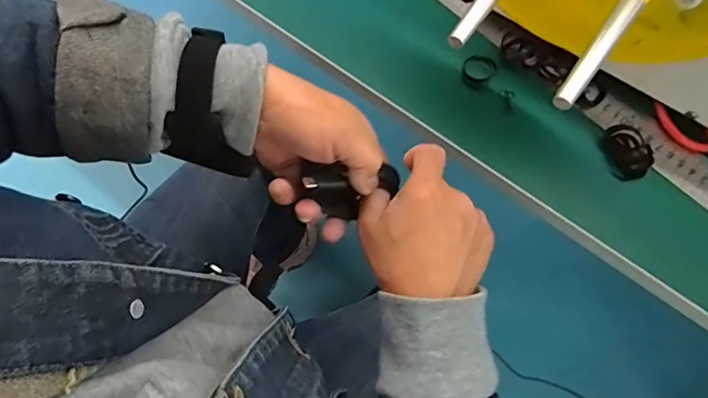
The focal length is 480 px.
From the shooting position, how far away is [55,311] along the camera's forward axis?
169mm

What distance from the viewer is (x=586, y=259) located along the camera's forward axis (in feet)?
2.892

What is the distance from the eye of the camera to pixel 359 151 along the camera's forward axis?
0.282 meters

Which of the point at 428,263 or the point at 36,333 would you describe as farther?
the point at 428,263

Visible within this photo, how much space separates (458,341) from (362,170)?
0.367 ft

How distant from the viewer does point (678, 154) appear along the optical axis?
407 millimetres

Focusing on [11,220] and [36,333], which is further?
[11,220]

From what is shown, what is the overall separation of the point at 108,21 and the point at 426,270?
23.1 centimetres

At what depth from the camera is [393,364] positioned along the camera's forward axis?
0.282 meters

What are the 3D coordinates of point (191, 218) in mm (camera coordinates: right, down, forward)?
(-183, 22, 530)

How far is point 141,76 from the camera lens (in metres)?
0.257

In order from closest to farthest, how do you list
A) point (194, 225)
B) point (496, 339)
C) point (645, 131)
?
point (645, 131) → point (194, 225) → point (496, 339)

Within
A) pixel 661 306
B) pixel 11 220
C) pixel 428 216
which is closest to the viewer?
pixel 11 220

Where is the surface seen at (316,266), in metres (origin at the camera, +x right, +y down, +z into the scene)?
(-0.085, 0.151, 1.087)

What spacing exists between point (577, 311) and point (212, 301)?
0.733 metres

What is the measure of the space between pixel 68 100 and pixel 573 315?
2.780ft

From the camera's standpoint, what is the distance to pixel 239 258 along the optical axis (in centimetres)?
58.3

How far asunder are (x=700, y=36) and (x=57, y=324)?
0.352 metres

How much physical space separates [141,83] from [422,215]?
0.583 ft

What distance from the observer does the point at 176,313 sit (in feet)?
0.774

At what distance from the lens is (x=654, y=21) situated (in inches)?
11.82

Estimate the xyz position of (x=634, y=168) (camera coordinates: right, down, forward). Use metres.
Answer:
(0.212, -0.023, 0.386)

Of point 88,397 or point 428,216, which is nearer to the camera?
point 88,397
